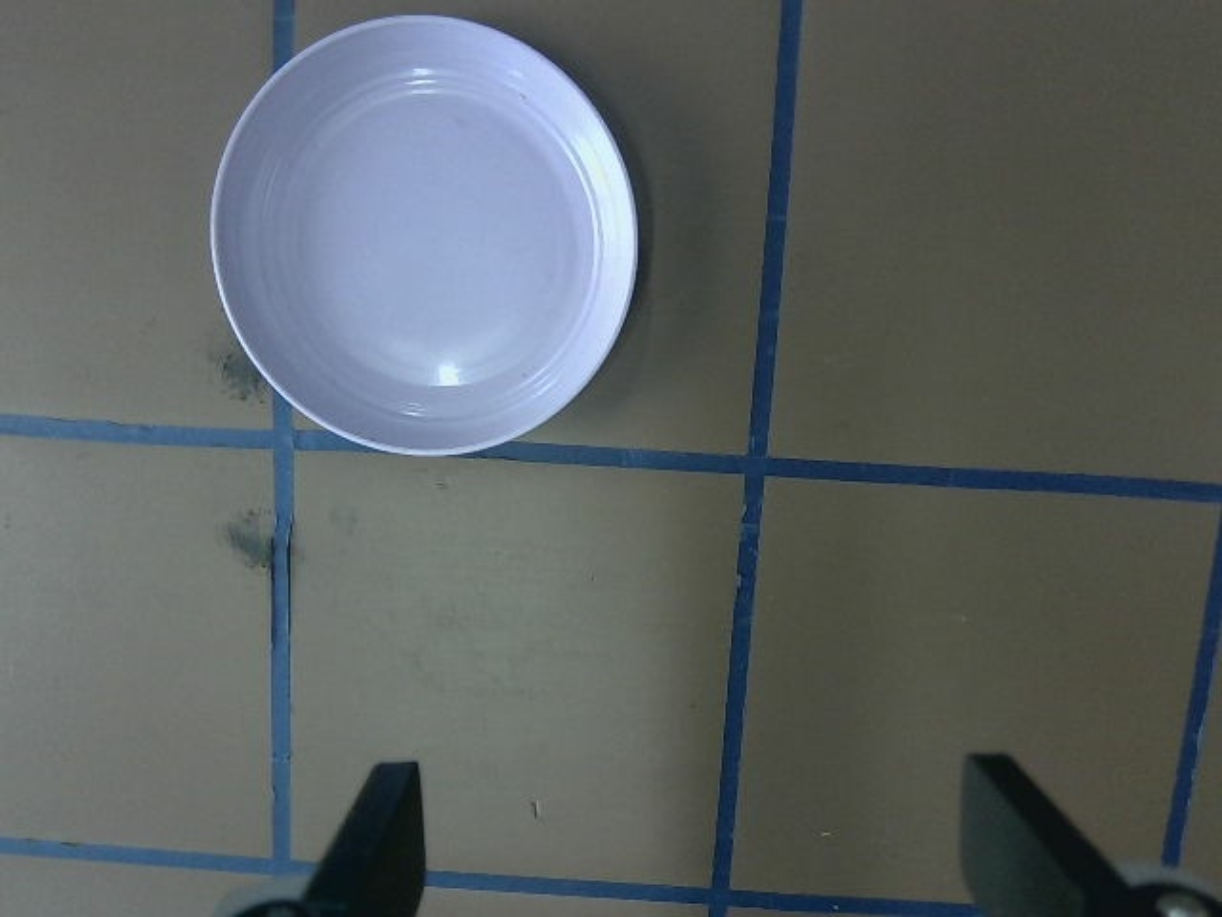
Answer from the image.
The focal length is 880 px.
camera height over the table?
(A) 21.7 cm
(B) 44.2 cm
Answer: (B) 44.2 cm
